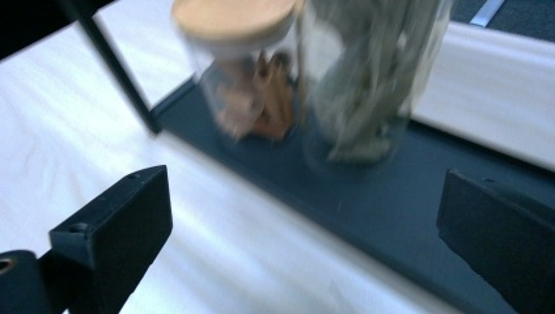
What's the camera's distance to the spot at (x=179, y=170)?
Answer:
21.7 cm
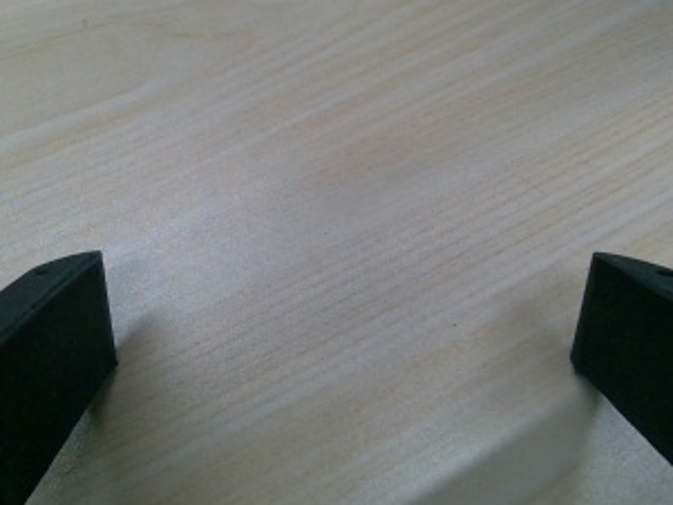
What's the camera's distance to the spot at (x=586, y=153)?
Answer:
12.5 cm
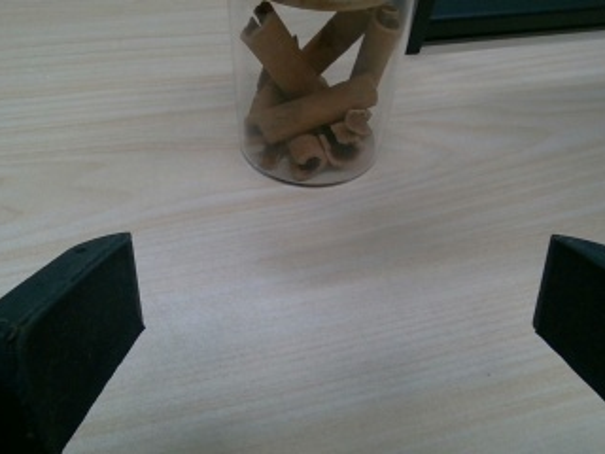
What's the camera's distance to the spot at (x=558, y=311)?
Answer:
8.6 cm
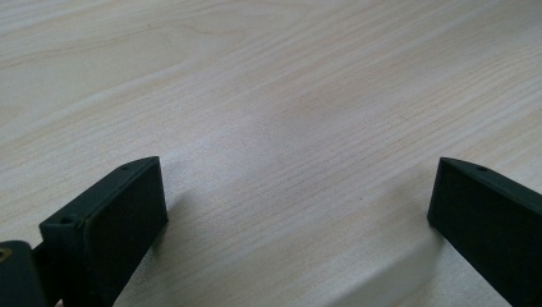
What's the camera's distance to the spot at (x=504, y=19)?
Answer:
14.0 cm
